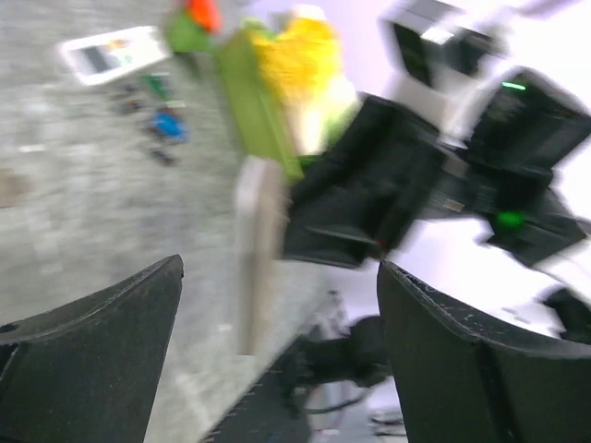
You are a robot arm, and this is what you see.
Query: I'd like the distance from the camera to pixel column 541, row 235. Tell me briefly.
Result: Seen from the camera, pixel column 541, row 235 lies at a depth of 276 millimeters.
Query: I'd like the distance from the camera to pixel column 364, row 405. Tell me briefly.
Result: Seen from the camera, pixel column 364, row 405 lies at a depth of 784 millimeters.
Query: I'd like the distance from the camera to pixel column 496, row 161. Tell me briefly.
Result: Seen from the camera, pixel column 496, row 161 lies at a depth of 249 millimeters.
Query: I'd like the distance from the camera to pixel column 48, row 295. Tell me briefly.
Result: Seen from the camera, pixel column 48, row 295 lies at a depth of 226 millimeters.
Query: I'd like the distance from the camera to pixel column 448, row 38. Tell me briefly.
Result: Seen from the camera, pixel column 448, row 38 lies at a depth of 184 millimeters.
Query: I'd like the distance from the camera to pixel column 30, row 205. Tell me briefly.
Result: Seen from the camera, pixel column 30, row 205 lies at a depth of 232 millimeters.
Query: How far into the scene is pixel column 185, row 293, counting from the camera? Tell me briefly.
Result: The depth of pixel column 185, row 293 is 348 millimeters.
